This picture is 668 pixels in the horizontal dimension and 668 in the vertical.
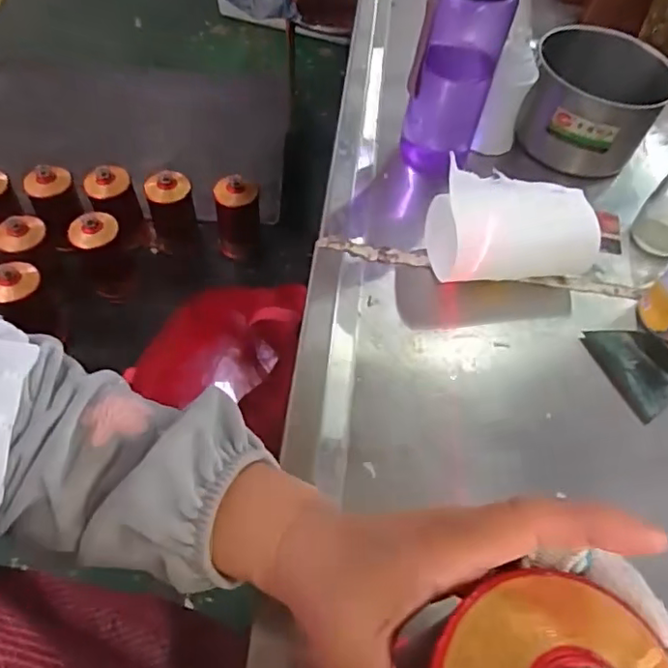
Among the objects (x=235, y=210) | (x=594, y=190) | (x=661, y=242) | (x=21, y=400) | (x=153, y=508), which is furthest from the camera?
(x=235, y=210)

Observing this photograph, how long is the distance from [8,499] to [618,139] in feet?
1.89

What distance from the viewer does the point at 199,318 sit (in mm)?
894

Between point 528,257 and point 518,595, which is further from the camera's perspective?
point 528,257

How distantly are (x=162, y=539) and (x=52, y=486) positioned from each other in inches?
2.60

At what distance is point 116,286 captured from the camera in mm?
1165

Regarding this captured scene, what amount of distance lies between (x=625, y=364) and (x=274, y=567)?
13.28 inches

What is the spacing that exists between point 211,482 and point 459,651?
137mm

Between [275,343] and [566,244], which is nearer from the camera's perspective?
[566,244]

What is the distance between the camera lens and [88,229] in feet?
3.43

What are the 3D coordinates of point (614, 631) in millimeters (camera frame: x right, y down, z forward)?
(95, 101, 198)

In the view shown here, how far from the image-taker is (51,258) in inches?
46.20

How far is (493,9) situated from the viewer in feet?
1.50

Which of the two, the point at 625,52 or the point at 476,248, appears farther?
the point at 625,52

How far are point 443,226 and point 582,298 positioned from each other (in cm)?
14.0

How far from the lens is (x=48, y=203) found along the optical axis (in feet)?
3.71

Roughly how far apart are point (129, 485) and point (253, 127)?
1.66 m

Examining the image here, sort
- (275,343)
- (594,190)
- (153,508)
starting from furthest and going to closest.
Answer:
1. (275,343)
2. (594,190)
3. (153,508)

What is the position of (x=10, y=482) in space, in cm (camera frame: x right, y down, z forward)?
(-16.5, 7.6, 30.2)

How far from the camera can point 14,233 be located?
1025 mm

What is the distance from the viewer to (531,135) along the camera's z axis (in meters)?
0.60

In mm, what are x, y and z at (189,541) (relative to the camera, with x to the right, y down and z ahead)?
(-67, 96, 273)

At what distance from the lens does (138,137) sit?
5.553 feet
